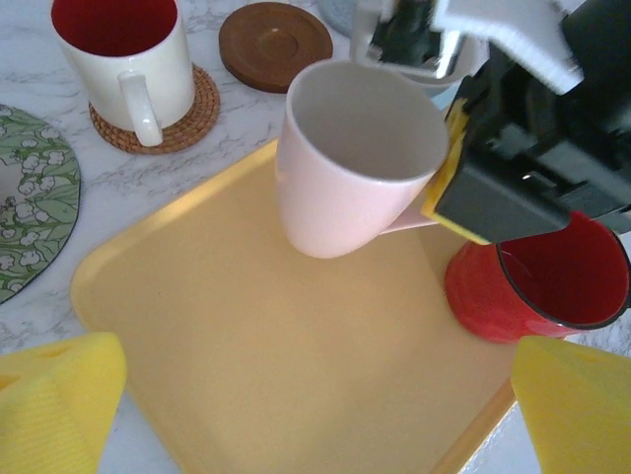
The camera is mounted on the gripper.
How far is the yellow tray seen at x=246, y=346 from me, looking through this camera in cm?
26.7 cm

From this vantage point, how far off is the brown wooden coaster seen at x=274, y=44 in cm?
37.2 cm

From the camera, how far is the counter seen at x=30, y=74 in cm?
32.8 cm

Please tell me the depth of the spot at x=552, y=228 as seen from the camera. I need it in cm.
16.8 cm

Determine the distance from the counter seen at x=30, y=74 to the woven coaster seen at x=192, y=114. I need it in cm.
14.3 cm

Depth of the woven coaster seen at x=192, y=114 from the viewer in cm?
33.0 cm

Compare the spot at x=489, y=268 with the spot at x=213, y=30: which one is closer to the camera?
the spot at x=489, y=268

